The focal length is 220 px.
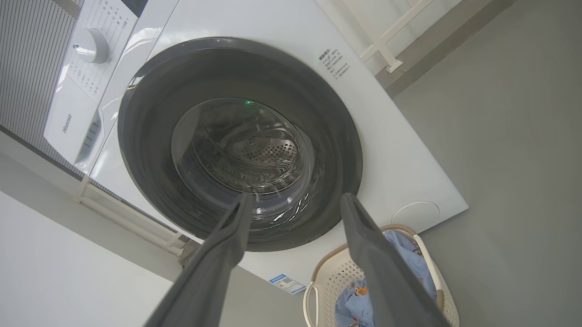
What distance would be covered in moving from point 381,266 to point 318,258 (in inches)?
23.85

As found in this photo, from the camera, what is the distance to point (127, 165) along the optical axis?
1.515 ft

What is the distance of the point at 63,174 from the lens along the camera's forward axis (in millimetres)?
1689

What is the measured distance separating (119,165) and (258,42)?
42.0 cm

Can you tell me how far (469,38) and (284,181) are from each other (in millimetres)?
1092

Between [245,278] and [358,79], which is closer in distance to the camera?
[358,79]

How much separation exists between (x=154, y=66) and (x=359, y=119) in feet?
1.142

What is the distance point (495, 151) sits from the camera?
0.570 meters

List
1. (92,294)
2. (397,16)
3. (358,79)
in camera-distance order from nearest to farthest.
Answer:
(358,79) < (397,16) < (92,294)

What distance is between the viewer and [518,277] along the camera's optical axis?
0.390 metres

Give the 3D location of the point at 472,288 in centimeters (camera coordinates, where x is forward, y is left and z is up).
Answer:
(43.6, -36.9, -21.8)

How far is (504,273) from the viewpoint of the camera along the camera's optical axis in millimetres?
410

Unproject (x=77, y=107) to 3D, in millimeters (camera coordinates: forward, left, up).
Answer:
(437, 426, 147)

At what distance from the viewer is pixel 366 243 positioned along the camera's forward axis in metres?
0.077

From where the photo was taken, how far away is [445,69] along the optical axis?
949mm

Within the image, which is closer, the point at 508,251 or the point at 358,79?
the point at 358,79

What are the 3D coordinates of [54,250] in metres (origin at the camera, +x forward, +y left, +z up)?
(1.237, 1.355, -0.404)

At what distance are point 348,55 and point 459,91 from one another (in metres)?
0.714

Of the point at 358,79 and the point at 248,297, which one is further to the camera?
the point at 248,297

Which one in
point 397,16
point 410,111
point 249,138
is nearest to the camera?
point 249,138

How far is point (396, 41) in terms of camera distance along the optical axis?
1.201 m

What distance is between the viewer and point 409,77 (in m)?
1.072

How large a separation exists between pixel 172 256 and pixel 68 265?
81.9cm
